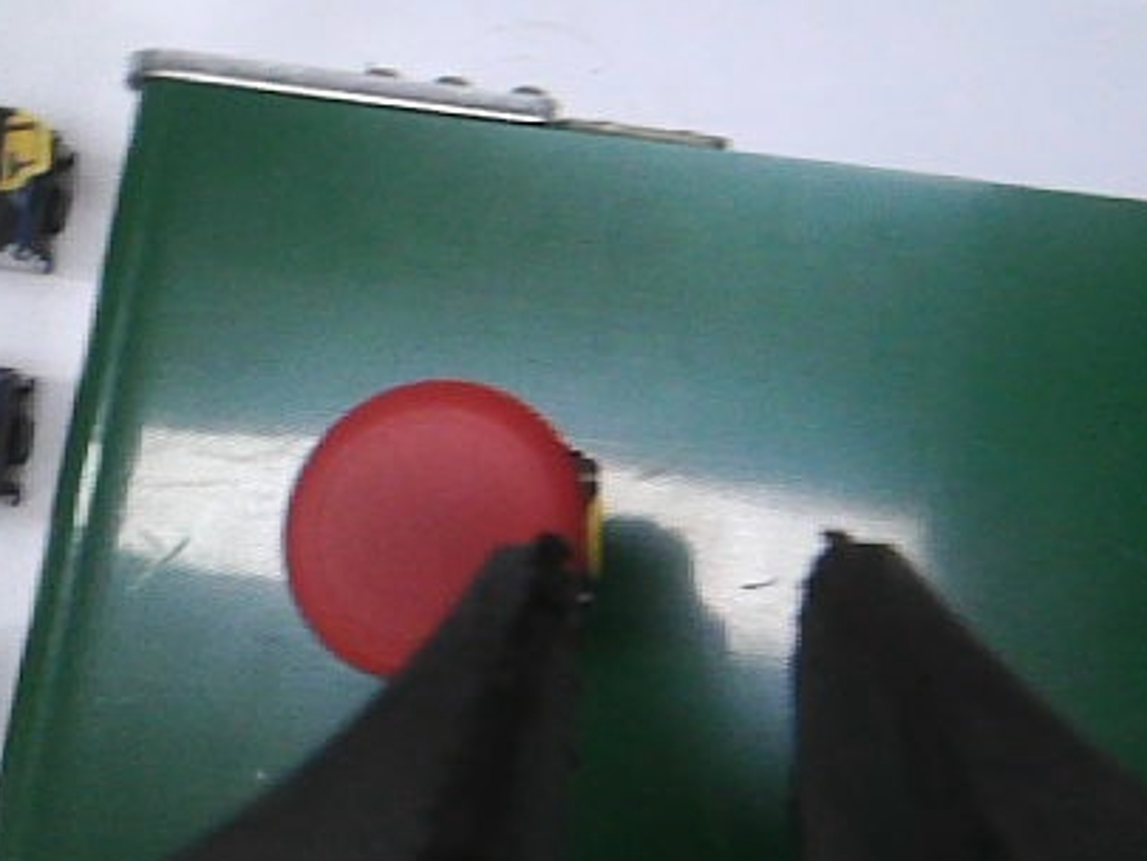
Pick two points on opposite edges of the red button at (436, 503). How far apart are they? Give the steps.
Physical span ≈ 3.2 cm
Opposite edges: (294, 587), (556, 434)
Span in pixels = sqrt((556 - 294)^2 + (587 - 434)^2) = 303 px
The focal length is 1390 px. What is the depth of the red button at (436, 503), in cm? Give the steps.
Distance = focal length * physical span / span in pixels = 1390 * 3.2 / 303 = 14.7 cm
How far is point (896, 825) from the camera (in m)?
0.085
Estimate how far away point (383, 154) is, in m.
0.257
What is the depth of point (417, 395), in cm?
15.5
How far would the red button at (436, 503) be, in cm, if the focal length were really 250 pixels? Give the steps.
Distance = focal length * physical span / span in pixels = 250 * 3.2 / 303 = 2.6 cm
